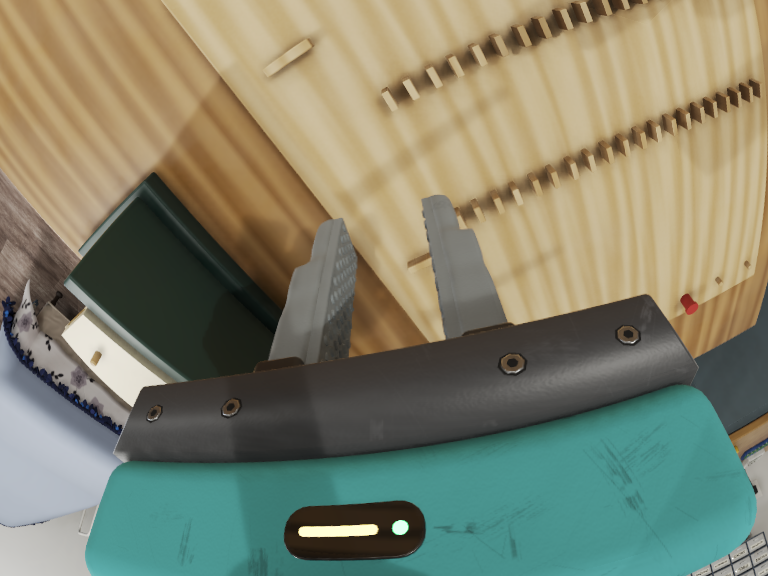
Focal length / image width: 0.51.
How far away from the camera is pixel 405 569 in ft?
0.124

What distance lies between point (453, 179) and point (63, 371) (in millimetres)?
1738

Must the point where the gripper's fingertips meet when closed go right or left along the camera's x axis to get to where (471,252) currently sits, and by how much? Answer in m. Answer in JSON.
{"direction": "right", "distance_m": 0.023}

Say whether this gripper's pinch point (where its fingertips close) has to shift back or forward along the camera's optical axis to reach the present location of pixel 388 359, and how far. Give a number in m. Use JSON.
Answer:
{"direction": "back", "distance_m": 0.084}

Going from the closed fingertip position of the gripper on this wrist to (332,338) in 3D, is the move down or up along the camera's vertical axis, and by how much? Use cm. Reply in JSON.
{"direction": "down", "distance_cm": 3.6}

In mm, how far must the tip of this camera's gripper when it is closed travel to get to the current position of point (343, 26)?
119

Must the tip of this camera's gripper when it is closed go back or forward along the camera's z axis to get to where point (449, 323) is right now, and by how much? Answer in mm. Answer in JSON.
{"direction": "back", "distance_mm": 63}

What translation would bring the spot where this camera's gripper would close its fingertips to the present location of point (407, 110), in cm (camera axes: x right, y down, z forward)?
(1.2, -7.7, 5.4)

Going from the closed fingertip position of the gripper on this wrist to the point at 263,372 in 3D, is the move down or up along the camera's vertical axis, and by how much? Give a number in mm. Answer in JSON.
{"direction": "down", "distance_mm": 39}

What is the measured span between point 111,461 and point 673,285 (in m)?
1.879

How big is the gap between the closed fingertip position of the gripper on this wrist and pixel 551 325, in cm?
9.7

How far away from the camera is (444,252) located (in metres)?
0.109

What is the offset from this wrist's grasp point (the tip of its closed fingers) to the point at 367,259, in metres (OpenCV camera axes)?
(-0.013, 0.003, 0.123)

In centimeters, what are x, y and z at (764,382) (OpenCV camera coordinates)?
(123.1, 30.6, 80.4)

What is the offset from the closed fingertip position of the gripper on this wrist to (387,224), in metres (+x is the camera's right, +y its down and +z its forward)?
(0.001, -0.019, 0.104)

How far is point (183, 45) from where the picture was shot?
6.97 inches

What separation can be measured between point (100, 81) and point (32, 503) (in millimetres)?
2801

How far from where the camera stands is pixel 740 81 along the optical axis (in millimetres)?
167

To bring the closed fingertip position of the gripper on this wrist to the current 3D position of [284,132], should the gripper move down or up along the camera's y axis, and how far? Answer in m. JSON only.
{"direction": "up", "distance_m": 0.068}

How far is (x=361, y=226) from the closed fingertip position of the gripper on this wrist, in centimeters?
10.8
